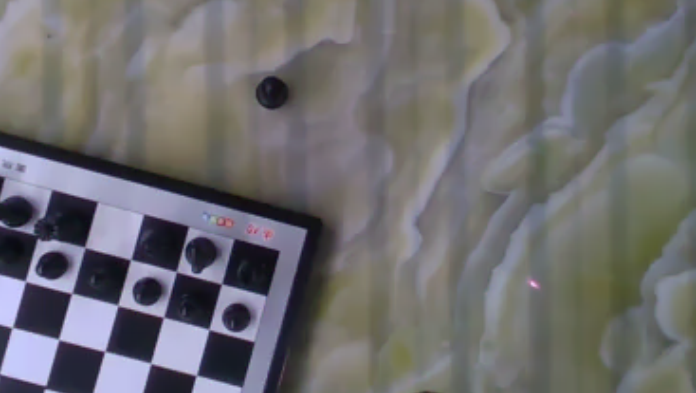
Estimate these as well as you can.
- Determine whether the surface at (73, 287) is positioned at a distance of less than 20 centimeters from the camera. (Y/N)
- N
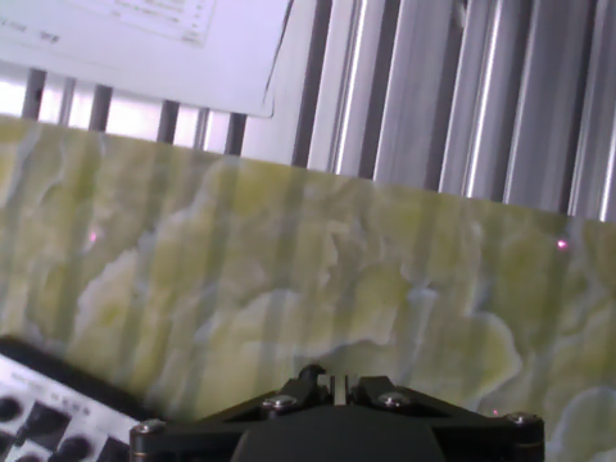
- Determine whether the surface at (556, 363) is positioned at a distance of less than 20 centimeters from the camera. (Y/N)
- N
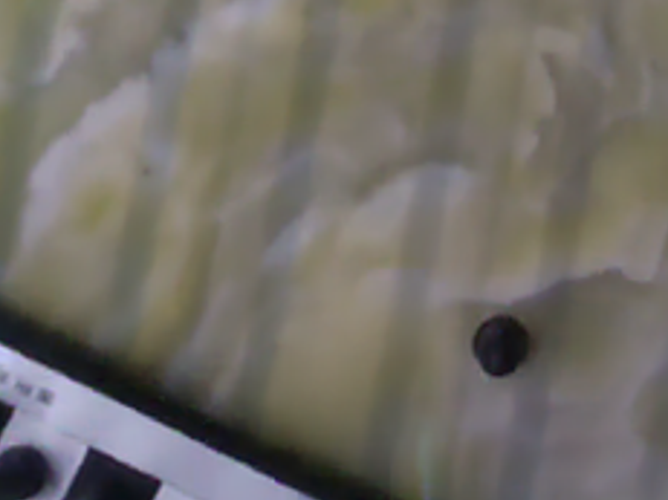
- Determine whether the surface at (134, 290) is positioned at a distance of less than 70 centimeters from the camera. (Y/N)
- Y
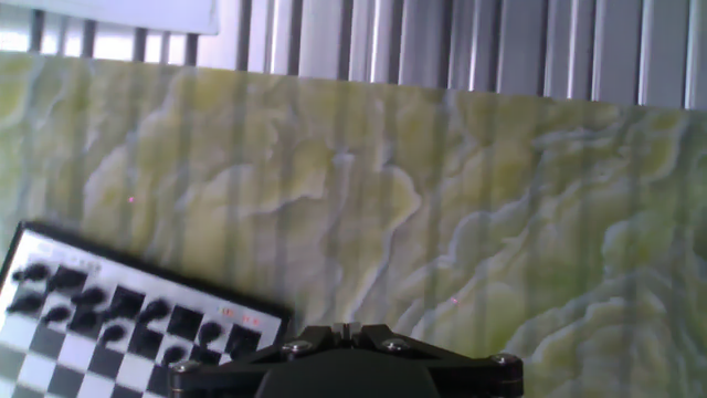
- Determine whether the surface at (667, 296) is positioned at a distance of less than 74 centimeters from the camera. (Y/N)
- Y
